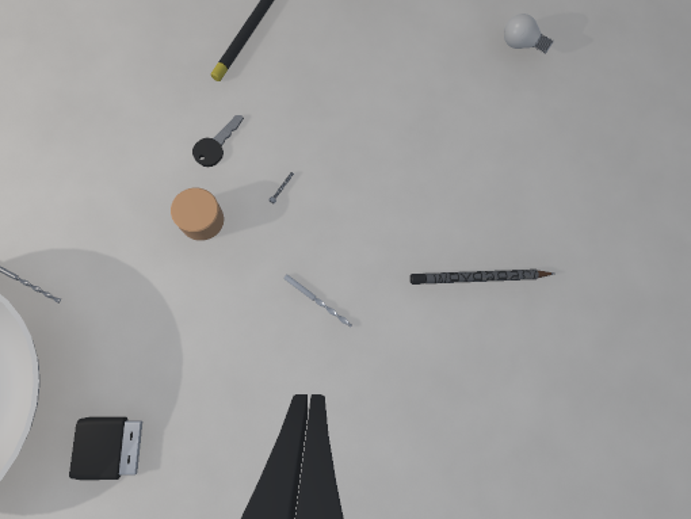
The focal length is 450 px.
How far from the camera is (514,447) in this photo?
307mm

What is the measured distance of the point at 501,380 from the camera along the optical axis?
31.7 cm

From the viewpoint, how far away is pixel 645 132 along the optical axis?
0.375m

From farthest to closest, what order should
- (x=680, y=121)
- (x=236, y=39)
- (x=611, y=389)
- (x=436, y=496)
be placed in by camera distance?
(x=680, y=121) → (x=236, y=39) → (x=611, y=389) → (x=436, y=496)

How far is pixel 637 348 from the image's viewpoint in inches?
13.03

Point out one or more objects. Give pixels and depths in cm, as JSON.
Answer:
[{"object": "bolt", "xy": [274, 198], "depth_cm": 32.8}, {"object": "key", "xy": [214, 144], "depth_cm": 33.4}, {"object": "cylinder", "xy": [197, 214], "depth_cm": 30.0}, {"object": "pen", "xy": [477, 277], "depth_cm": 32.5}, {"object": "plug", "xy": [106, 447], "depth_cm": 27.5}]

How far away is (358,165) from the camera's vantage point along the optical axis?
34.5cm

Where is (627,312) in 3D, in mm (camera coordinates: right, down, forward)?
(212, 40, 337)

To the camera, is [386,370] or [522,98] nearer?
[386,370]

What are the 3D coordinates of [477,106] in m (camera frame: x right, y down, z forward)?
(0.108, -0.125, 0.366)

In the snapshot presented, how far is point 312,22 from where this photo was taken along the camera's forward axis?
0.371 m

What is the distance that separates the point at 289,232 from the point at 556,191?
0.212m

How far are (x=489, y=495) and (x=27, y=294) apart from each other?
33.6 cm

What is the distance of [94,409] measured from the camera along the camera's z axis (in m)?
0.289

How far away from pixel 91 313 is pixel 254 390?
0.121m

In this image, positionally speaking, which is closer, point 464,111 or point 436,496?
point 436,496

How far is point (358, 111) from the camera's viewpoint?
0.355 m

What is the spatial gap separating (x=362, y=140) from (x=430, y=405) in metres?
0.203
